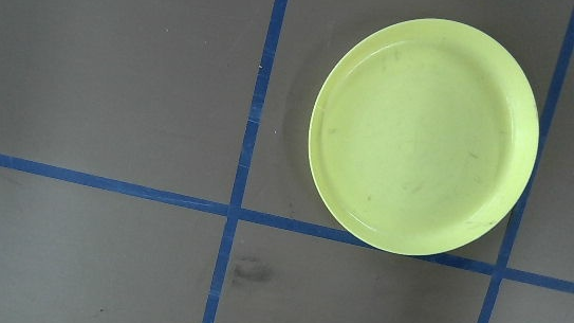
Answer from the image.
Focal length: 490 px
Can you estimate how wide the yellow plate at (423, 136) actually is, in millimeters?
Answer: Close to 186mm.
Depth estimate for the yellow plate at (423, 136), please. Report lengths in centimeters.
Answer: Roughly 40.4cm.
